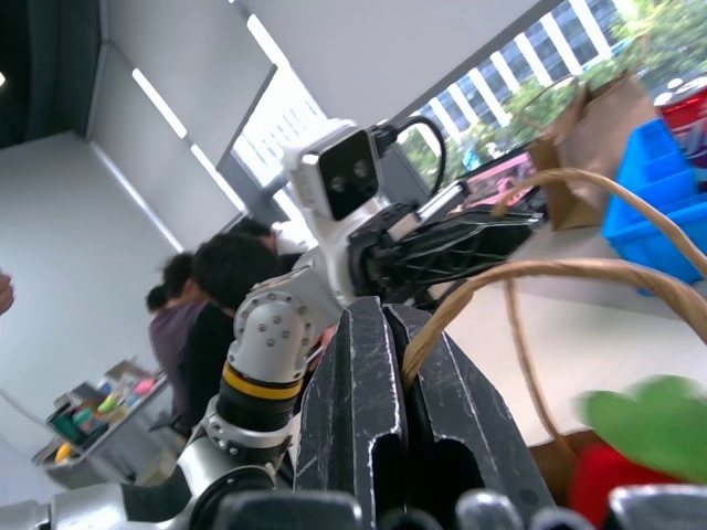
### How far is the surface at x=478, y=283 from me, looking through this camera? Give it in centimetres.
8.5

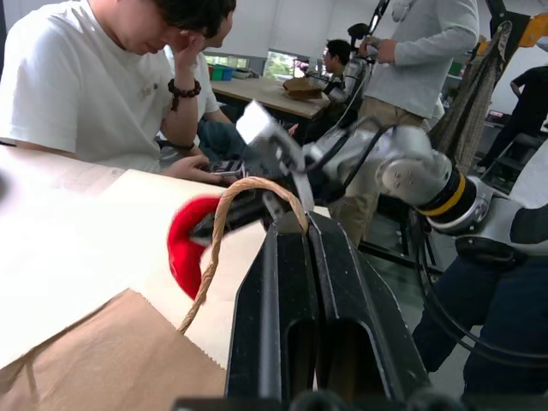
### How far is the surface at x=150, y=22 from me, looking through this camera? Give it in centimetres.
65.3

